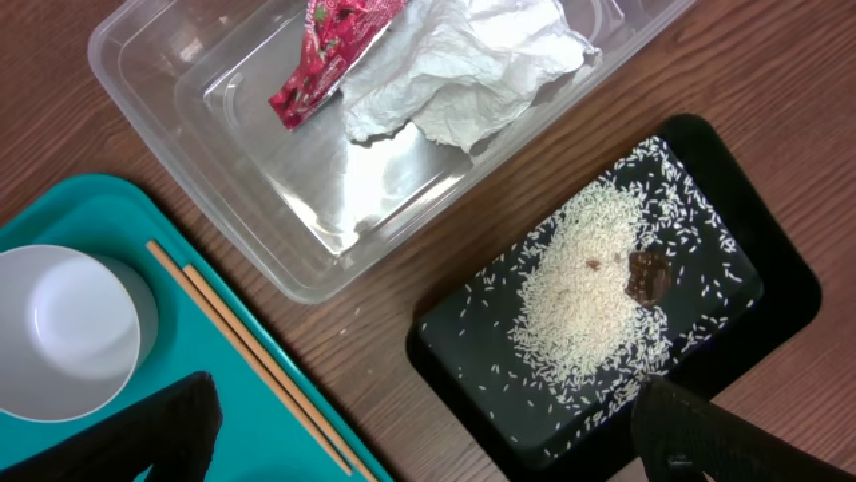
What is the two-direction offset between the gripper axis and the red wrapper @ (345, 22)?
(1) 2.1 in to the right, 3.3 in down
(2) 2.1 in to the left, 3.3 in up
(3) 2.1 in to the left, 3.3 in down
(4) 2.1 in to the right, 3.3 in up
(2)
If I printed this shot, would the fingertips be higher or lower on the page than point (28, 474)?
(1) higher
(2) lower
(1)
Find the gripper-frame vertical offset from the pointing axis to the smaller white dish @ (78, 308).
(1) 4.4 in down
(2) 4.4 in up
(1)
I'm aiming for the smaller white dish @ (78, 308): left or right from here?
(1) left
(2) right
(1)
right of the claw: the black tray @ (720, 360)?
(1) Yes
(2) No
(1)
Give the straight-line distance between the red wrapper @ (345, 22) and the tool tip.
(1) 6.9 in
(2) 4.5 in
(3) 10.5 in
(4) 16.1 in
(3)
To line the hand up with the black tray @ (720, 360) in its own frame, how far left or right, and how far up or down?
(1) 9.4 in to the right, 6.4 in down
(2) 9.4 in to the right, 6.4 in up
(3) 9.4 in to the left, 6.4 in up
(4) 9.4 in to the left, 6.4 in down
(1)
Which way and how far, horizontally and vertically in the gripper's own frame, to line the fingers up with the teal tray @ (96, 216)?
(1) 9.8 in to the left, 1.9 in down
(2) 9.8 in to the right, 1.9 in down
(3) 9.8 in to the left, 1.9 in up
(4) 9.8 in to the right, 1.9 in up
(1)
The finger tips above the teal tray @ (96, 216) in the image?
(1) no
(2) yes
(1)
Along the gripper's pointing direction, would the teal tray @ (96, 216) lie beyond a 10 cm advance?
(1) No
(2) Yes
(2)
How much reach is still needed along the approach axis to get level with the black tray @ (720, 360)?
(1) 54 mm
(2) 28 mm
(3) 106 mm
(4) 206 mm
(4)
